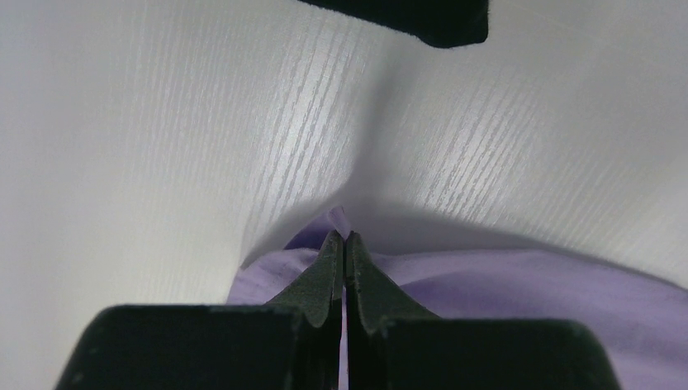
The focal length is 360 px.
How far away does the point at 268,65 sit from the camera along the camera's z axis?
0.15 m

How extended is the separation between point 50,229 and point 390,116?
195 millimetres

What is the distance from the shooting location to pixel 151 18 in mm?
145

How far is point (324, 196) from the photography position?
168 mm

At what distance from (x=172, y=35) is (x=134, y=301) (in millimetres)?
154

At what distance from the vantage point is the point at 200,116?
159 mm

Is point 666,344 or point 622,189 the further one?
point 666,344

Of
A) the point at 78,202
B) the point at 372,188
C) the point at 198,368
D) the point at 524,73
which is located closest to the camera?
the point at 198,368

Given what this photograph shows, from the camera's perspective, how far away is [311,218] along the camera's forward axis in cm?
17.3

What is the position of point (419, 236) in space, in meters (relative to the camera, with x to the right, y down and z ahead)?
(0.036, 0.020, 0.170)

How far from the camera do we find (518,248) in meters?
0.17

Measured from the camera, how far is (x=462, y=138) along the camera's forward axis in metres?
0.15

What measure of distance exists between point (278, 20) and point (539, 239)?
14.8 cm

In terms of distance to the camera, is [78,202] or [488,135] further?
[78,202]

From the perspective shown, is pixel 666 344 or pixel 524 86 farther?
pixel 666 344

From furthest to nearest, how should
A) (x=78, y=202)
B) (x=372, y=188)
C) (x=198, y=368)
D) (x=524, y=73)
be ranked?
(x=78, y=202), (x=372, y=188), (x=524, y=73), (x=198, y=368)

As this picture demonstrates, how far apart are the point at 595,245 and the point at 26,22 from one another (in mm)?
269

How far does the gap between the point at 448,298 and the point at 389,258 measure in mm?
39

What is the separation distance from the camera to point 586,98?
137mm

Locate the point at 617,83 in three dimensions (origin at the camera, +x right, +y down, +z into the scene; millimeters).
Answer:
(104, -43, 133)

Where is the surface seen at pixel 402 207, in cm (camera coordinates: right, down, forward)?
(2.7, 0.6, 16.5)

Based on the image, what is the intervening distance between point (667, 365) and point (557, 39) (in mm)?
178

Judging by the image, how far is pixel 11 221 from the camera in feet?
0.65
